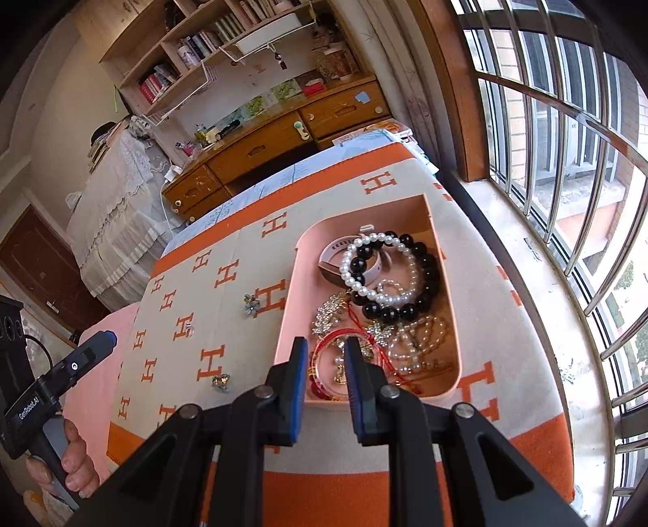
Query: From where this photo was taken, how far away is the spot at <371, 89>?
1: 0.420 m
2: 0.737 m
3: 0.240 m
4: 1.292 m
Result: 2
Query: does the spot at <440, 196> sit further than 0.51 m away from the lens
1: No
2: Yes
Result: 1
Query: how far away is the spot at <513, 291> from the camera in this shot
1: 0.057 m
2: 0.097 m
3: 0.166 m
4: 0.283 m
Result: 3
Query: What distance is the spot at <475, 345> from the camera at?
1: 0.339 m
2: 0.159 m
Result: 2
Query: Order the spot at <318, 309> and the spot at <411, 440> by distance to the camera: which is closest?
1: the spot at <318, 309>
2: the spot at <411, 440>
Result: 2
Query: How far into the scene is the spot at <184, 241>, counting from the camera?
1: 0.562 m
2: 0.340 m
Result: 1
